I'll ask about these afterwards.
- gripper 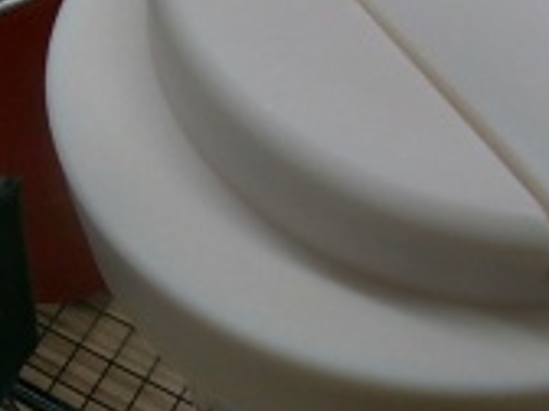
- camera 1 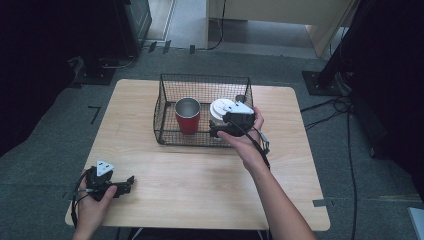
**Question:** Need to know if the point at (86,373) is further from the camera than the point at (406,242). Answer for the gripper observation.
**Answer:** Yep.

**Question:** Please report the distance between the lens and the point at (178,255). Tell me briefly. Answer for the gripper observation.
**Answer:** 2.5 inches from the camera.

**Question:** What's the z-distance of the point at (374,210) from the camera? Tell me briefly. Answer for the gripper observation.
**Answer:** Somewhere near 2.3 inches.

